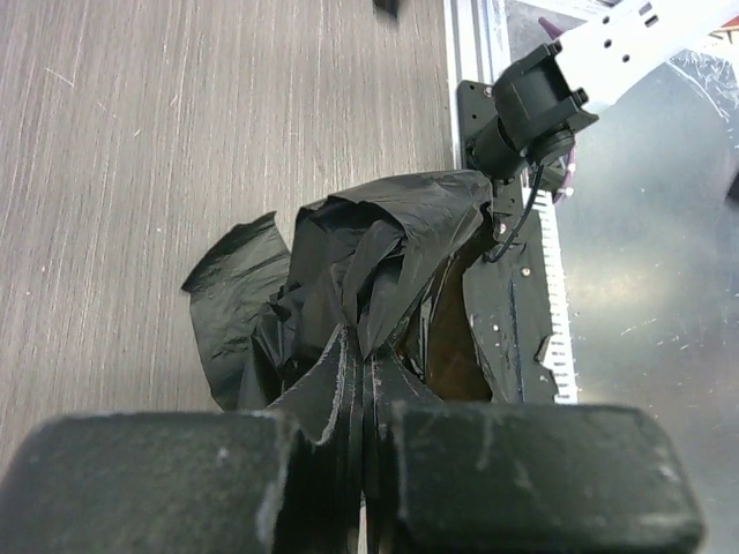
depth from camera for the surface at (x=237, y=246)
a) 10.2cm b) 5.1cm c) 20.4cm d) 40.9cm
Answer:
d) 40.9cm
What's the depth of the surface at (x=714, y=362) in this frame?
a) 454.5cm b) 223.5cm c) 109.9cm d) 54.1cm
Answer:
d) 54.1cm
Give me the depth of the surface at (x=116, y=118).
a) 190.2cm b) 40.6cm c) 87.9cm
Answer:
b) 40.6cm
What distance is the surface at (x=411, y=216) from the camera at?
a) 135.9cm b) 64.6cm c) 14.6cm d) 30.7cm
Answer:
c) 14.6cm
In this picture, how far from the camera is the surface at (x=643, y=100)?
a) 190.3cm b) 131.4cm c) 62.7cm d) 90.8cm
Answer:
c) 62.7cm
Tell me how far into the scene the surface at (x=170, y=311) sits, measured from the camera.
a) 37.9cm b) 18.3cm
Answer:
a) 37.9cm
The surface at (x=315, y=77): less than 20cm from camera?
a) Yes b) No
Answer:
b) No
